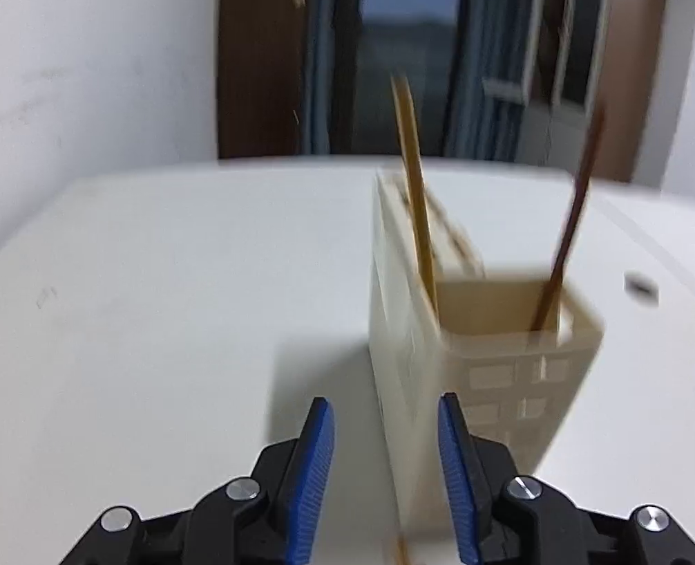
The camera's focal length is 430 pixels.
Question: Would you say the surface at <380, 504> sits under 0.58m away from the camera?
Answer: yep

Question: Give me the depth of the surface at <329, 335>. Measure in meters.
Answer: 0.421m

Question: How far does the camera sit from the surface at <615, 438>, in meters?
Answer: 0.302m

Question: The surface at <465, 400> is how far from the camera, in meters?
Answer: 0.160m

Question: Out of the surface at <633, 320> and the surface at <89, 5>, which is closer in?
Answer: the surface at <633, 320>

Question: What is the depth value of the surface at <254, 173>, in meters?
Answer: 0.832m

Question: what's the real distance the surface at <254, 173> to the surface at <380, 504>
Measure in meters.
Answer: 0.710m

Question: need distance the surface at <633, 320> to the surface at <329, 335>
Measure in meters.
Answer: 0.380m

